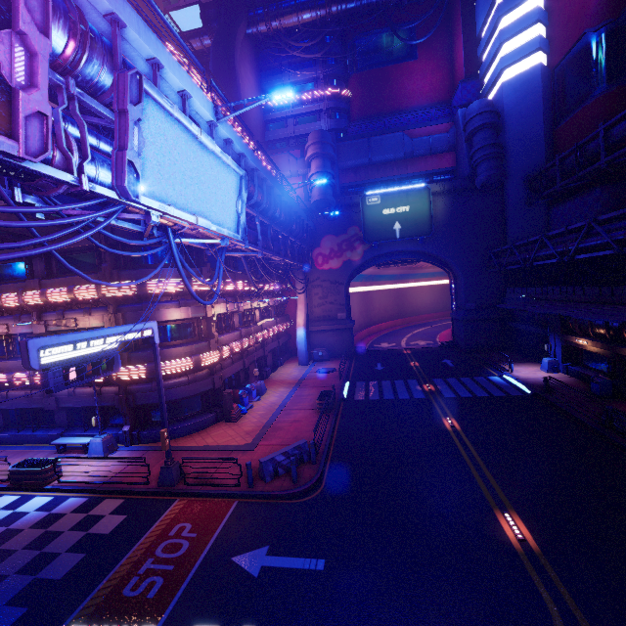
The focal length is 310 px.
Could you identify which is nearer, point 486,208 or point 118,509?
point 118,509

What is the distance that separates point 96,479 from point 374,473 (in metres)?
13.0

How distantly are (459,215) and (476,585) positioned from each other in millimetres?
33748

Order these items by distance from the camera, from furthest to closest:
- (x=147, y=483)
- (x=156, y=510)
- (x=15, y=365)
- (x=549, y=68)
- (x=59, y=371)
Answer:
(x=549, y=68)
(x=15, y=365)
(x=147, y=483)
(x=156, y=510)
(x=59, y=371)

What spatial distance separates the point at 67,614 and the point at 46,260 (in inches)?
720

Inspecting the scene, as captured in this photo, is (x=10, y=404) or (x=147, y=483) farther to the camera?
(x=10, y=404)

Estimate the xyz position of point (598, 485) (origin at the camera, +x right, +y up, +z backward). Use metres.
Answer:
(10.53, -6.38, -11.56)

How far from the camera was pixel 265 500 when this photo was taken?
40.9ft

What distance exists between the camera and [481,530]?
9.98 metres

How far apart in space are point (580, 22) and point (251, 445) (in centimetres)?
3984

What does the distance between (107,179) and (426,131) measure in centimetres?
3771

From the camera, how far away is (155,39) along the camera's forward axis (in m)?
9.16

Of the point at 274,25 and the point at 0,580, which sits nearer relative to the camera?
the point at 0,580

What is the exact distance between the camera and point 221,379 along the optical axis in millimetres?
21031

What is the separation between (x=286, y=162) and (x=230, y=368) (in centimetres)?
2754

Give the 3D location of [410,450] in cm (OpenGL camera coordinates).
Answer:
(473, -669, -1523)

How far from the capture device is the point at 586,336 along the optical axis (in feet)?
71.6

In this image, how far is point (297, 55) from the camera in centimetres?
4272

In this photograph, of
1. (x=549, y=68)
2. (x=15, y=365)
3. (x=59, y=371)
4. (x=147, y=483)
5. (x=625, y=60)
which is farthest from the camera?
(x=549, y=68)

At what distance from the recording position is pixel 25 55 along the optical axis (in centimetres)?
532

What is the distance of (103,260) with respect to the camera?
17.6m

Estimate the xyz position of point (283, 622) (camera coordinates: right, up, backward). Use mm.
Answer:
(-735, -7630, -7715)

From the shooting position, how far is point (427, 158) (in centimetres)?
3634
